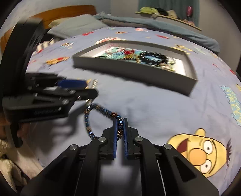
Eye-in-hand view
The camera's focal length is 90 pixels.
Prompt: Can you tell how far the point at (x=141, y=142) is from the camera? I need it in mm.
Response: Maybe 70 millimetres.

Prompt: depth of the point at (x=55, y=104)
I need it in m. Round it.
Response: The point at (x=55, y=104) sits about 0.07 metres away.

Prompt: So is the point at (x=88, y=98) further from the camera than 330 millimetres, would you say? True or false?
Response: false

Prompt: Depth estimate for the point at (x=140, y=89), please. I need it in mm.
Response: Its depth is about 150 millimetres.

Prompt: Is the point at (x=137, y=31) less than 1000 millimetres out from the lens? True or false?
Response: true

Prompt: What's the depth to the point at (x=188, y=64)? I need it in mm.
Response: About 169 millimetres.

